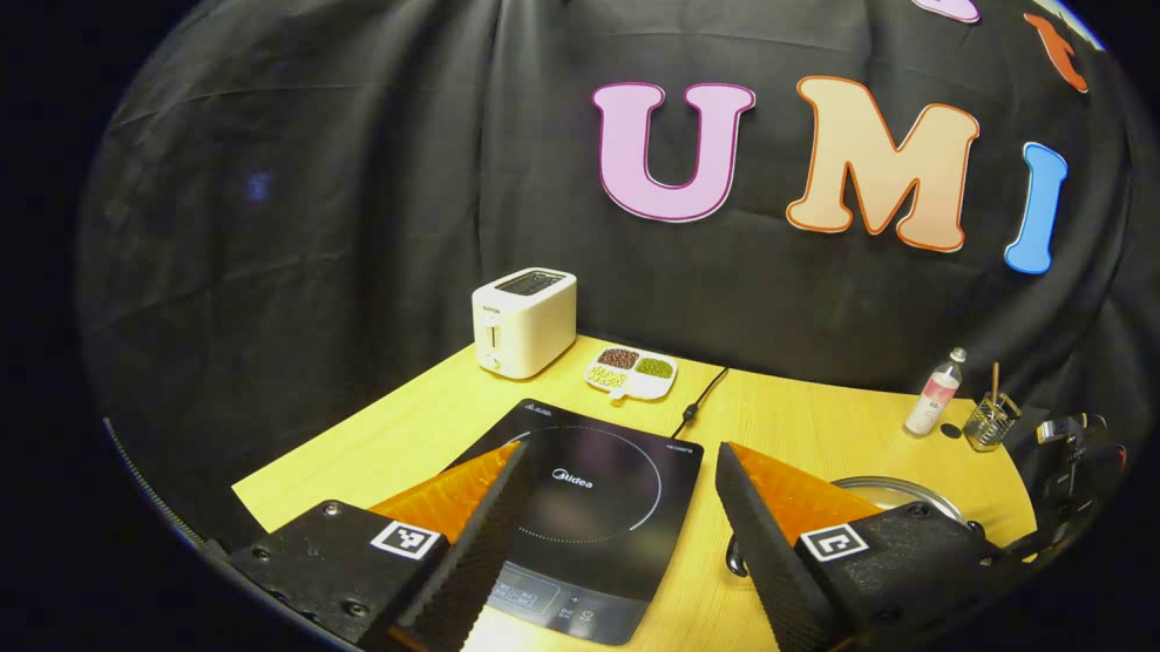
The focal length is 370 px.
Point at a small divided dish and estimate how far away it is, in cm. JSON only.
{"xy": [629, 372], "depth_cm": 64.9}
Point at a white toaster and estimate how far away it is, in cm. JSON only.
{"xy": [524, 301], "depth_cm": 56.6}
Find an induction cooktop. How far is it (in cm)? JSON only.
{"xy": [603, 522], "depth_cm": 30.3}
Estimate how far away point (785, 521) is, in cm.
8.2
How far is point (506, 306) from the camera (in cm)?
54.9
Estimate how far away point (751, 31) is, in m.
0.488
